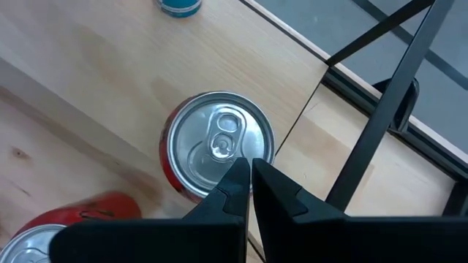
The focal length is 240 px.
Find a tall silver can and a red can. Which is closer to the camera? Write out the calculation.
Tall silver can: pixel (218, 131), depth ≈ 11.8 cm
Red can: pixel (111, 205), depth ≈ 20.6 cm
Depths: 11.8 < 20.6
Answer: tall silver can
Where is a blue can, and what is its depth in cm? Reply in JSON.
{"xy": [180, 11], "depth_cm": 23.9}
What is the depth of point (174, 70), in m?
0.243
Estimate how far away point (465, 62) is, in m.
1.415
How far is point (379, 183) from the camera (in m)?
0.309
